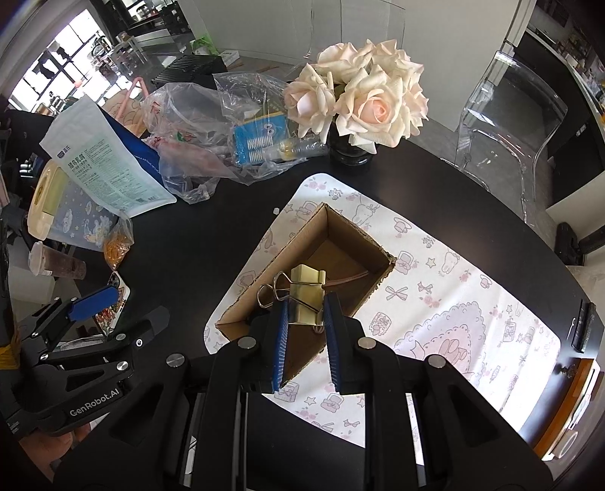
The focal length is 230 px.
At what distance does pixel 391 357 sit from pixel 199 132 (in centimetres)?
50.8

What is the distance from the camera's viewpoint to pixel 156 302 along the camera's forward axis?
0.398m

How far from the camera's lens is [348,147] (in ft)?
1.117

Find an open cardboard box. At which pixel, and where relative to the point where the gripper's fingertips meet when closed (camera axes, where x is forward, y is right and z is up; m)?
(340, 260), offset (0.241, 0.058, 0.003)

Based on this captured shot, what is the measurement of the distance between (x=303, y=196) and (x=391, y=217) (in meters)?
0.161

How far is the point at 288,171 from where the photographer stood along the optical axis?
1.418 feet

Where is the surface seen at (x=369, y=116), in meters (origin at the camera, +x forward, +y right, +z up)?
(0.208, 0.068, 0.126)

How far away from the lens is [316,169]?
1.401 ft

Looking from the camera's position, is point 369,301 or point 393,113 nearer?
point 393,113

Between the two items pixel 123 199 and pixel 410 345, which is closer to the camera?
pixel 410 345

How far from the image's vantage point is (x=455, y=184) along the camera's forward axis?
39.0 cm

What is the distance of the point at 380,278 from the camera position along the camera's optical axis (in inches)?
9.48

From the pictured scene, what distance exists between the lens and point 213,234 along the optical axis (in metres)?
0.417

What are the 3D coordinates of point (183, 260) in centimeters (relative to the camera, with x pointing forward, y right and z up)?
(41.2, -23.6, -4.1)

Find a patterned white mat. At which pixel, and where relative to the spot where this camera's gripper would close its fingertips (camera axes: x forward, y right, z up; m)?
(453, 302), offset (0.209, 0.264, -0.075)

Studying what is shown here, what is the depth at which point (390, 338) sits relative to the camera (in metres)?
0.338

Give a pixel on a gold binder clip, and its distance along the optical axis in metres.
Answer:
[307,298], 0.127 metres

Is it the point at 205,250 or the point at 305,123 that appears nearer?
the point at 305,123

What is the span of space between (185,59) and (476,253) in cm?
255.7

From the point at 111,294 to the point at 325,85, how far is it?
1.010 ft

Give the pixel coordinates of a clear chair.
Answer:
(507, 125)
